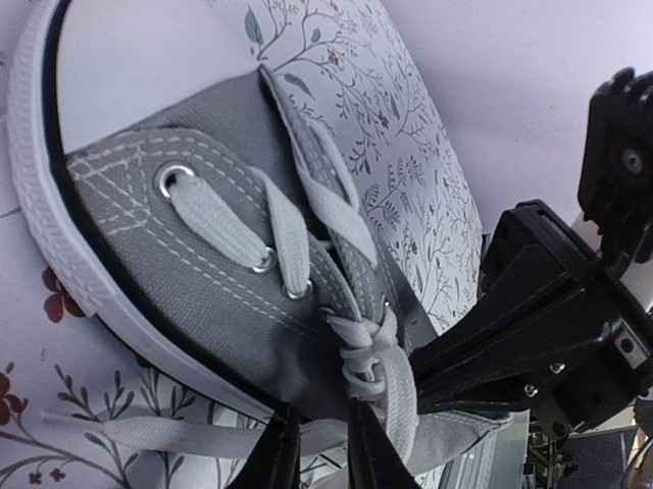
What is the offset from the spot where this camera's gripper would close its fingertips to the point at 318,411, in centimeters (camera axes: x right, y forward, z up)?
(-0.2, 0.8, -0.3)

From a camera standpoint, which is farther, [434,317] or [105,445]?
[434,317]

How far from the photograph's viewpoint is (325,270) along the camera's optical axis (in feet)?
0.312

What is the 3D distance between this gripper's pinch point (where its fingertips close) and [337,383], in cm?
1.6

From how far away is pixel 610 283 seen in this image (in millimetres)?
105

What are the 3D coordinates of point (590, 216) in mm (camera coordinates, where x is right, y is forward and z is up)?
(88, 91, 8)

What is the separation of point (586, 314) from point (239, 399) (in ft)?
0.385

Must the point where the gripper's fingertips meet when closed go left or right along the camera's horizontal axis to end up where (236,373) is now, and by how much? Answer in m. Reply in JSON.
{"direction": "left", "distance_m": 0.024}

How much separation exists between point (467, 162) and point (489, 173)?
45mm

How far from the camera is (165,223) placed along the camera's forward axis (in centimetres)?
7.3

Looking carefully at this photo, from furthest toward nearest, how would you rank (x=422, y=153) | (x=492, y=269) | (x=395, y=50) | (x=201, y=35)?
(x=395, y=50) > (x=422, y=153) > (x=492, y=269) > (x=201, y=35)

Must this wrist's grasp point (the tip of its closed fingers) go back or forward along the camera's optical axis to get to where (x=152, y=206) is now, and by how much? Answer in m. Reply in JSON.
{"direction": "back", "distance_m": 0.023}

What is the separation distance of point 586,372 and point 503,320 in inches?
2.21

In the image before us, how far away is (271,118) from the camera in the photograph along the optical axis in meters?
0.093

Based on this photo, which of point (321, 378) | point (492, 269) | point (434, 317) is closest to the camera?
point (321, 378)

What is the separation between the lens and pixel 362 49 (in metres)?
0.307

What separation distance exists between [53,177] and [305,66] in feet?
0.612

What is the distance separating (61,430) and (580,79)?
0.671 meters

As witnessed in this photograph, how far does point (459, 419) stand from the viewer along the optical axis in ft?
0.461

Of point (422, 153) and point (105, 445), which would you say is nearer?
point (105, 445)

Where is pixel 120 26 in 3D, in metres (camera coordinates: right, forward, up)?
(-0.048, 0.062, 0.050)

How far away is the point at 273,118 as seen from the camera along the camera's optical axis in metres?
0.093

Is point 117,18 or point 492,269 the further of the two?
point 492,269

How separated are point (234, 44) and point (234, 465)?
0.138m

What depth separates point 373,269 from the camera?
0.102 meters

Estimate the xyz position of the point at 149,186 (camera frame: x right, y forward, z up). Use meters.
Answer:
(-0.038, 0.069, 0.012)

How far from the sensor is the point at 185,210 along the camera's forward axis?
7.3 centimetres
